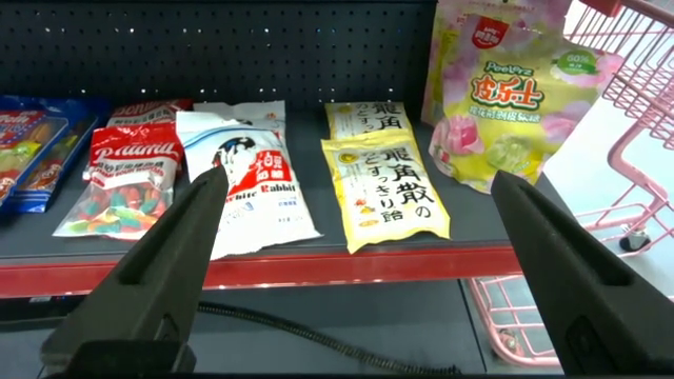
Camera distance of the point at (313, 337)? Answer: About 64.9 centimeters from the camera.
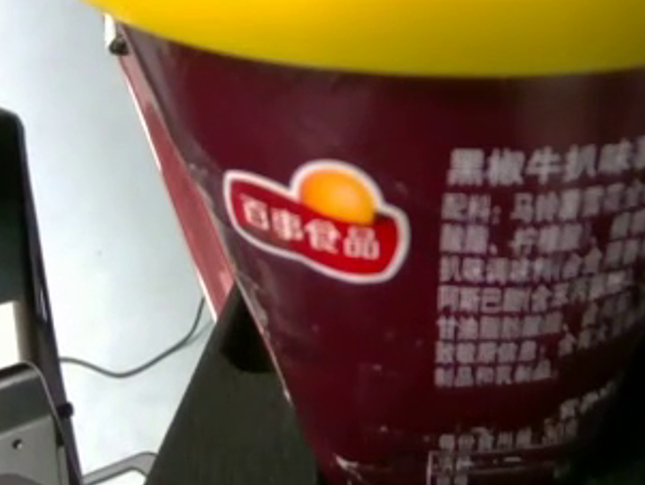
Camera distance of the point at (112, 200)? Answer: About 146.7 centimeters from the camera.
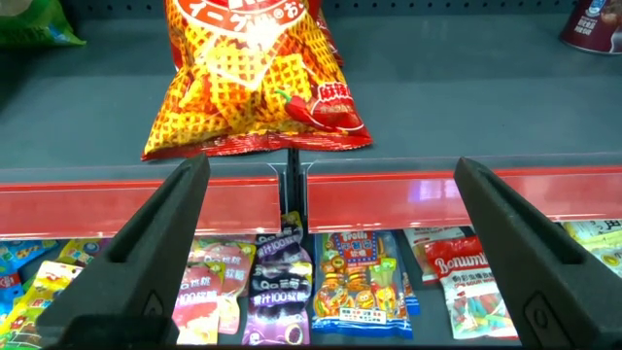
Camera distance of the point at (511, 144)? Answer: About 22.0 centimeters from the camera.
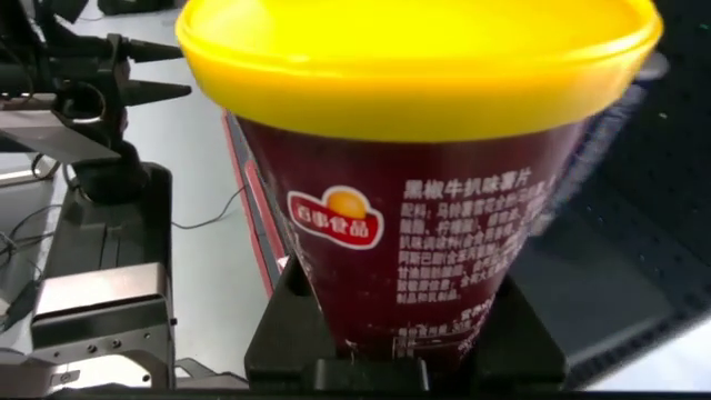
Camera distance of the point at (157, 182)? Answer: About 57.9 centimeters from the camera.
